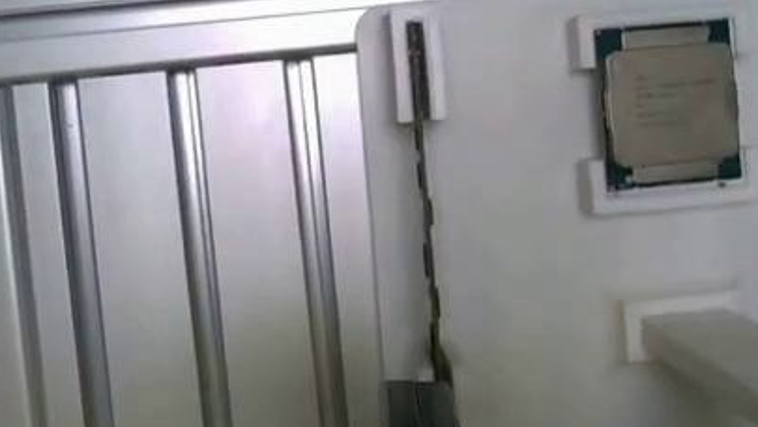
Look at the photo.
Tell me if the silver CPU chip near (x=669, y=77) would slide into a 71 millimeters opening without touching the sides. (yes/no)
yes
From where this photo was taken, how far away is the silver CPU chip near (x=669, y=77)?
235 millimeters
